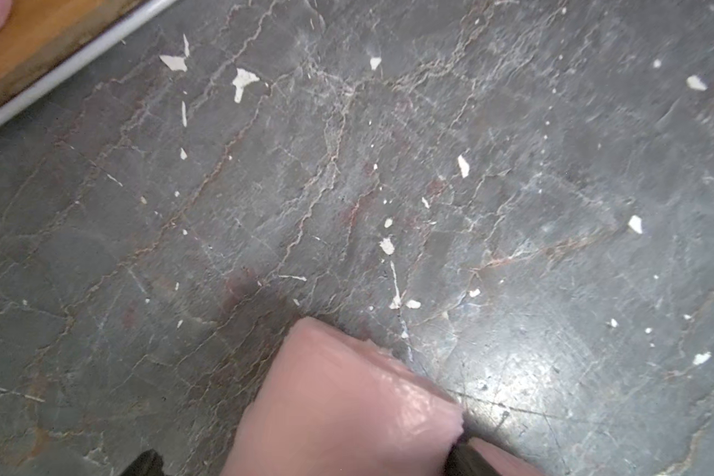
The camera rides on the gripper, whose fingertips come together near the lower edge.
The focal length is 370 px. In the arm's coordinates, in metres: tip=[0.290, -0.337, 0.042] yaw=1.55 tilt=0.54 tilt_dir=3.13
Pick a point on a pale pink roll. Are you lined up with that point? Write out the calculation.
Pale pink roll: at (370, 407)
Going straight down, the gripper lands at: (306, 474)
Gap right in the picture: about 0.015 m
Gap up in the picture: about 0.019 m
Picture right, in the arm's axes = (cos(yaw), sin(yaw)) = (cos(1.55), sin(1.55)) = (0.021, 1.000)
Picture up, in the arm's axes = (-sin(yaw), cos(yaw)) = (-1.000, 0.021)
Move = gap right * picture right + gap up * picture up = 0.015 * (0.021, 1.000) + 0.019 * (-1.000, 0.021) = (-0.019, 0.015) m
Target = tip + move = (0.290, -0.337) + (-0.019, 0.015) = (0.271, -0.322) m
Distance to move = sqrt((-0.019)^2 + 0.015^2) = 0.024 m
Lined up (within 0.02 m)? 0.024 >= 0.02, so no
